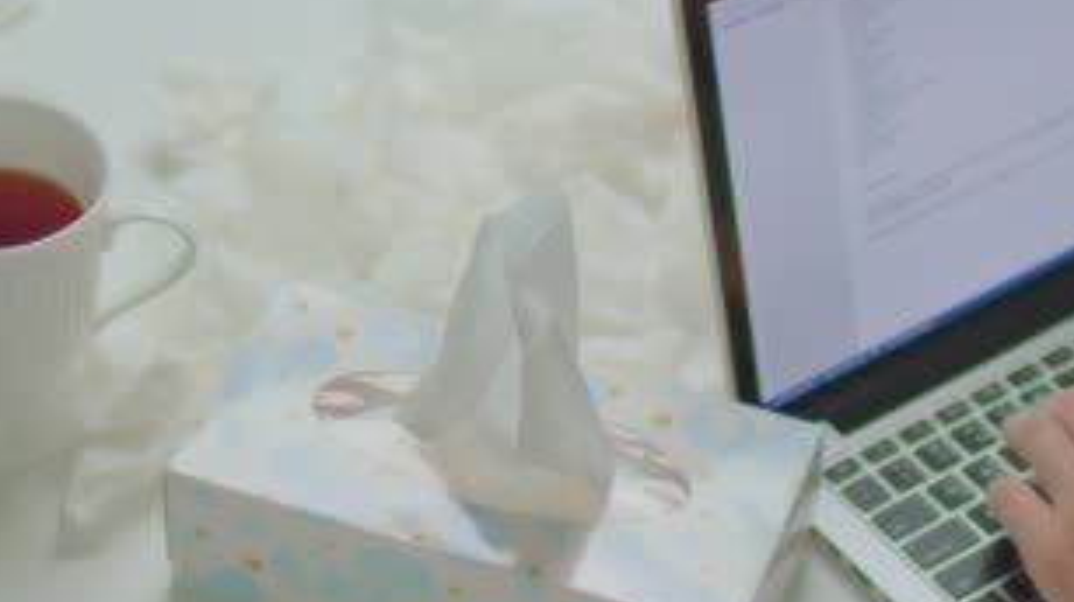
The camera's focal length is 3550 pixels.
The actual distance between the silver laptop near (1044, 229) and the tissue box near (495, 572) is close to 1.0 ft.
Seen from the camera, the tissue box near (495, 572) lies at a depth of 3.9 ft.
